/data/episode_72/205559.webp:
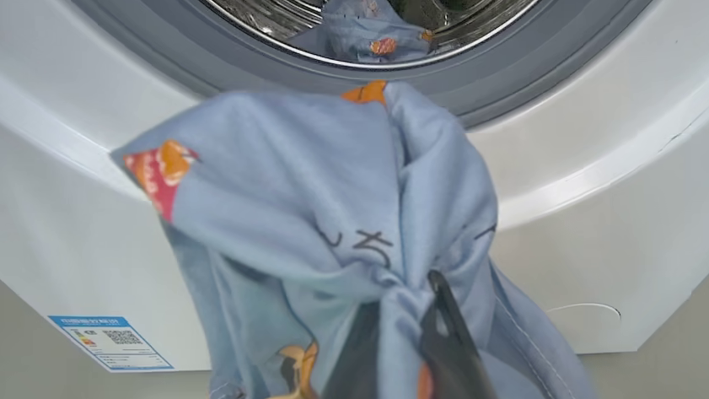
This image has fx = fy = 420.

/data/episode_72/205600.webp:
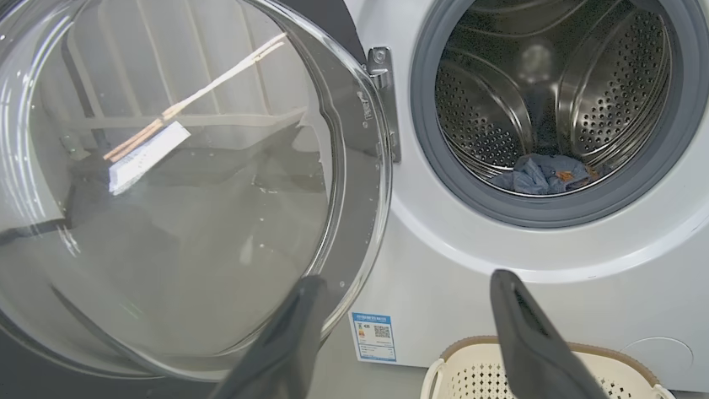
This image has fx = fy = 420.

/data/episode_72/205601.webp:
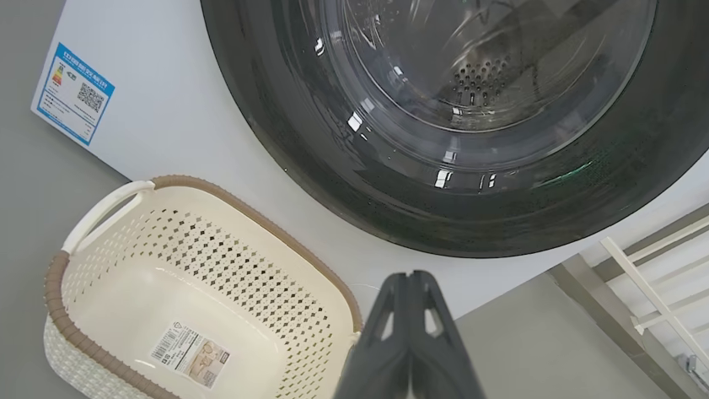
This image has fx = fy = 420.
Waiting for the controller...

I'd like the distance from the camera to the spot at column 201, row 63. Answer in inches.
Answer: The camera is 16.9 inches from the spot at column 201, row 63.
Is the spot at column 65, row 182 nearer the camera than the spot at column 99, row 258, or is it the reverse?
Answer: I'd say the spot at column 99, row 258.
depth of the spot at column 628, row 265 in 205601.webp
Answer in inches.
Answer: It's 54.8 inches away.
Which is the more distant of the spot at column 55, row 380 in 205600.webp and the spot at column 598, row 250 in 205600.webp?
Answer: That's the spot at column 598, row 250 in 205600.webp.
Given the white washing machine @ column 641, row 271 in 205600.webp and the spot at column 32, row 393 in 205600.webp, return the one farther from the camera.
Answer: The white washing machine @ column 641, row 271 in 205600.webp, by depth.
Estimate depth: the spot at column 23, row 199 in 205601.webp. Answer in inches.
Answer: I'd estimate 18.9 inches.
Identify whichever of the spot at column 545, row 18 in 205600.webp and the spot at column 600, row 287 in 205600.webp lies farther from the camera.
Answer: The spot at column 545, row 18 in 205600.webp, I'd say.
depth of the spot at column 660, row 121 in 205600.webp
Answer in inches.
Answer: 16.0 inches, roughly.
